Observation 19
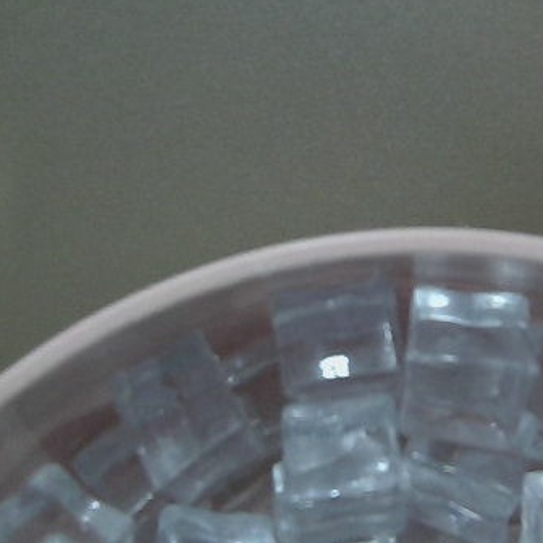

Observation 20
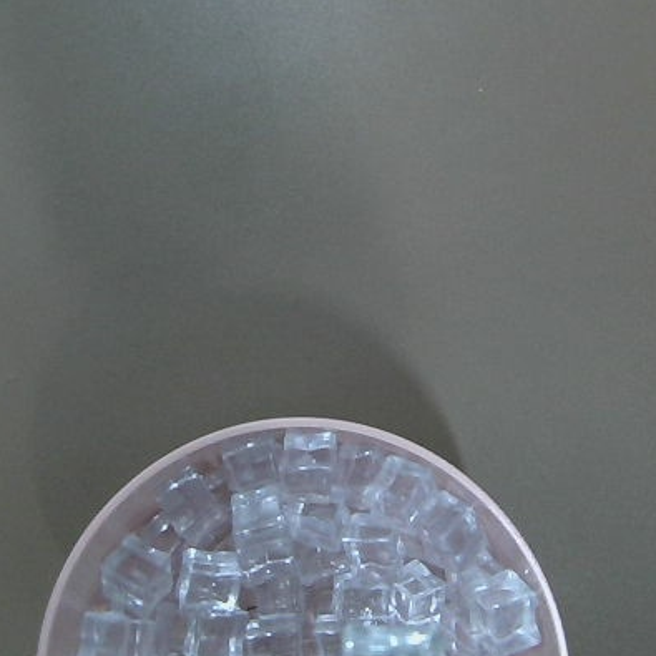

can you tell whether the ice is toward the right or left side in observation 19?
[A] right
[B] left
[A] right

